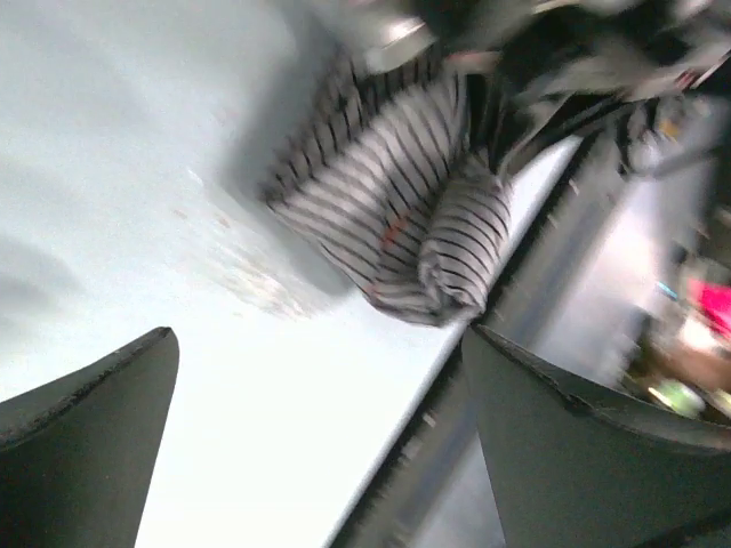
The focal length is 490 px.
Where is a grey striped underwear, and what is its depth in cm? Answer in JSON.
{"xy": [393, 194], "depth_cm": 20.9}
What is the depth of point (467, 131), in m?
0.21
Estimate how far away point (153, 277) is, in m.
0.17
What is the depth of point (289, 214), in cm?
19.0
